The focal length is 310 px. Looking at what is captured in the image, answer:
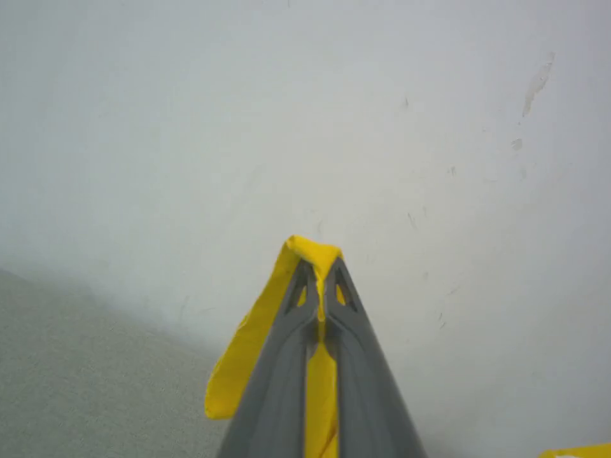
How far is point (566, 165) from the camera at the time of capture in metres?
0.446

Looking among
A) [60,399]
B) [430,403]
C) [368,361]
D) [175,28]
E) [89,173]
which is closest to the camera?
[368,361]

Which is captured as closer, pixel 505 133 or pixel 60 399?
pixel 60 399

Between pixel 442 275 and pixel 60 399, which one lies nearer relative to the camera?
pixel 60 399

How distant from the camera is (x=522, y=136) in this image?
0.434 metres

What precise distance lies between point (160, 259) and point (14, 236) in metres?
0.231

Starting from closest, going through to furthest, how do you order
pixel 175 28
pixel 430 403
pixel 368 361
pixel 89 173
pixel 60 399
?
pixel 368 361 → pixel 60 399 → pixel 175 28 → pixel 89 173 → pixel 430 403

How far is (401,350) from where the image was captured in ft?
1.841

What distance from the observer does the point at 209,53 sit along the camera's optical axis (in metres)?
0.412

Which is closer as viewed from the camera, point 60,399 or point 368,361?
point 368,361

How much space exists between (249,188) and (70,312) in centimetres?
27.2

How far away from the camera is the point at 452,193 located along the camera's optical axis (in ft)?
1.519

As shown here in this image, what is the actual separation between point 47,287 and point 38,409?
180mm

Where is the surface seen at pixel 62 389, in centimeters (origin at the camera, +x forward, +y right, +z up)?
(32.1, -23.8, -15.8)

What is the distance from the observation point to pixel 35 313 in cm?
38.0

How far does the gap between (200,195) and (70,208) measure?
200 millimetres

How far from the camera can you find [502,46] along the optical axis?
1.309ft

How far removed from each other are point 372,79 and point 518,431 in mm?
761

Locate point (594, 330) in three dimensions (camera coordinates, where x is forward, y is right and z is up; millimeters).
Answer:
(536, 541, -192)

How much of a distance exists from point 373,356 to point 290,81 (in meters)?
0.421

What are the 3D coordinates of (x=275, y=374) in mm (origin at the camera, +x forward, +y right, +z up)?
(64, -6, -29)

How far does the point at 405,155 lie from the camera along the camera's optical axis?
0.447 m

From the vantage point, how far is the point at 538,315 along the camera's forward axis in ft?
1.735
